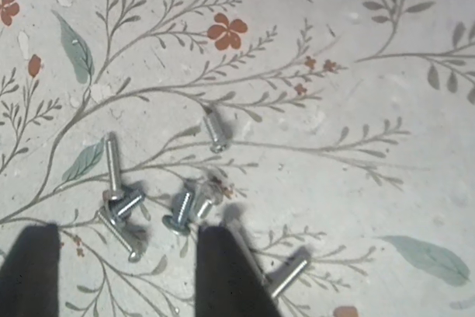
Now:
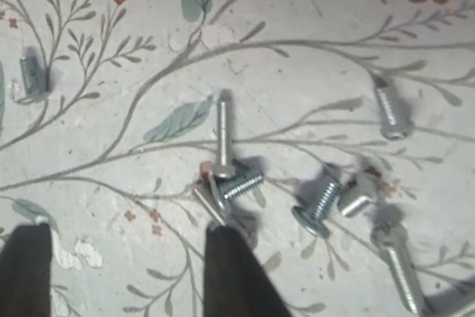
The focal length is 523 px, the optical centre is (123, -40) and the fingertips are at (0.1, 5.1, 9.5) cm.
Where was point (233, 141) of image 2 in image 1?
[121, 171]
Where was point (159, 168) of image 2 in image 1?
[75, 201]
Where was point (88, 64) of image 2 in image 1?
[17, 126]
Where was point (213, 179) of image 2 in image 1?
[108, 203]
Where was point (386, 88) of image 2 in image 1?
[212, 115]
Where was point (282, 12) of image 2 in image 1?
[140, 68]
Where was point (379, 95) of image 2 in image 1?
[207, 120]
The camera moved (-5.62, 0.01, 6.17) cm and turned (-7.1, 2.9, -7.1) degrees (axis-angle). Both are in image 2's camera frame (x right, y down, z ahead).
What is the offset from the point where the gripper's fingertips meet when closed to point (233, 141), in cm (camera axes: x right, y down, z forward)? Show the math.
Same point in image 1: (121, 171)
Lens distortion: small
Without the rotation = (121, 171) rotated by (7.1, -2.9, 7.1) degrees = (74, 96)
Parallax in x = 74 - 233 = -159 px
Pixels from centre = 74 - 123 = -49 px
Depth = (focal length × move right - pixels from centre × move ahead) / parallax = (523 × (-5.62) - (-49) × 6.17) / (-159) = (-2939.26 - (-302.33)) / (-159) = -2636.93 / (-159) = 16.6 cm
Right of the camera ≈ 3.5 cm
Down from the camera ≈ 5.3 cm
Offset = (right, down, depth) - fingertips = (3.5, 5.3, 16.6) - (0.1, 5.1, 9.5) = (3.4, 0.2, 7.1) cm
Would the fingertips close on that exact spot? no
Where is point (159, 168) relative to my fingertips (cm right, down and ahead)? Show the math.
Same point in image 1: (75, 201)
Lens distortion: small
Without the rotation = (75, 201) rotated by (7.1, -2.9, 7.1) degrees = (27, 119)
Parallax in x = 27 - 159 = -132 px
Pixels from centre = 27 - 123 = -96 px
Depth = (focal length × move right - pixels from centre × move ahead) / parallax = (523 × (-5.62) - (-96) × 6.17) / (-132) = (-2939.26 - (-592.32)) / (-132) = -2346.94 / (-132) = 17.8 cm
Right of the camera ≈ 1.2 cm
Down from the camera ≈ 6.6 cm
Offset = (right, down, depth) - fingertips = (1.2, 6.6, 17.8) - (0.1, 5.1, 9.5) = (1.1, 1.5, 8.3) cm
Would the fingertips close on that exact spot? no
